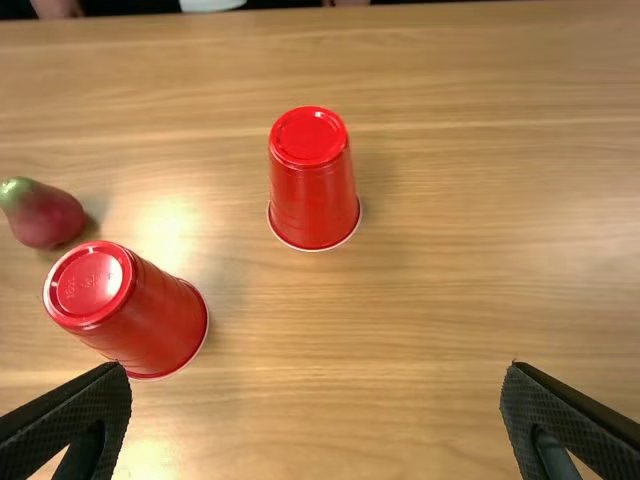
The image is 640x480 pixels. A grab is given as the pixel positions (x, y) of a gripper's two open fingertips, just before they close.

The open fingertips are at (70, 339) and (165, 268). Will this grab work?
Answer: Yes

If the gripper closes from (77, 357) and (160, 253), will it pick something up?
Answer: Yes

